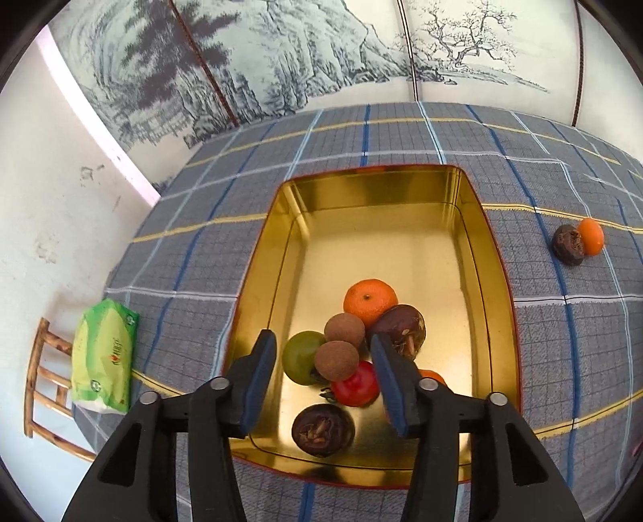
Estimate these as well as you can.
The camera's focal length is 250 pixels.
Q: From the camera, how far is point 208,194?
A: 36.1 centimeters.
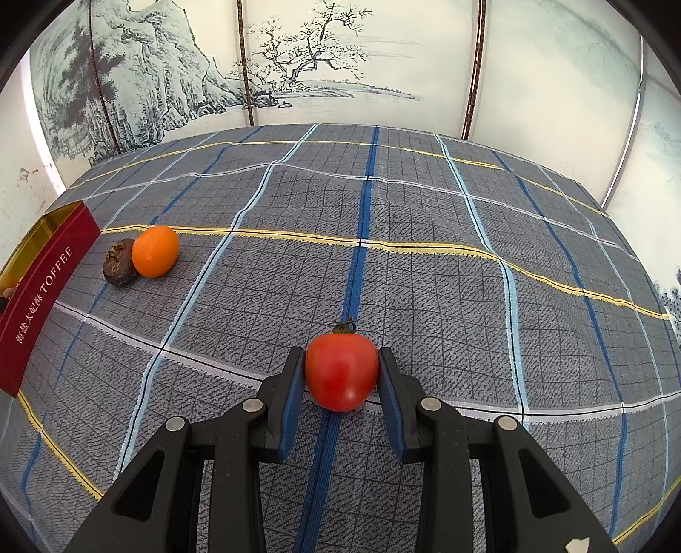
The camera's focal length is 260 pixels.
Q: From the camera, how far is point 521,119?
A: 36.6 centimeters.
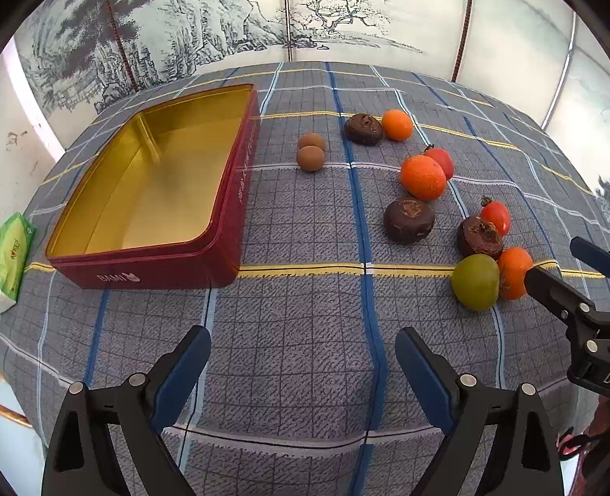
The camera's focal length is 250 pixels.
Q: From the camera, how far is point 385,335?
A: 13.2 centimeters.
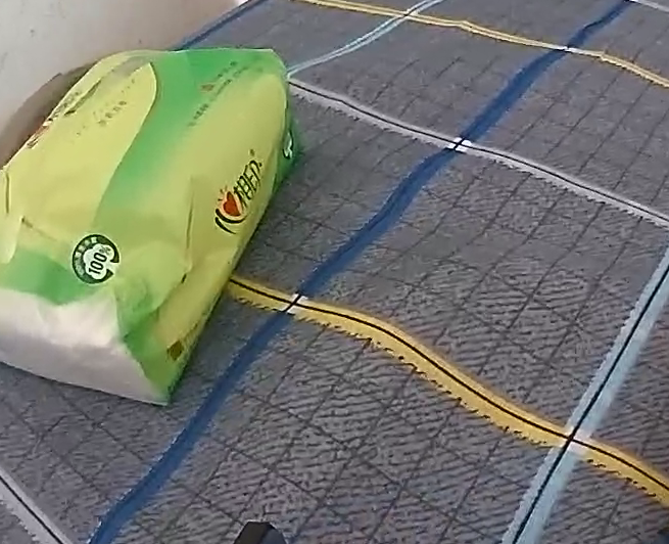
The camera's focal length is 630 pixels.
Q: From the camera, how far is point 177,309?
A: 19.4 centimeters.
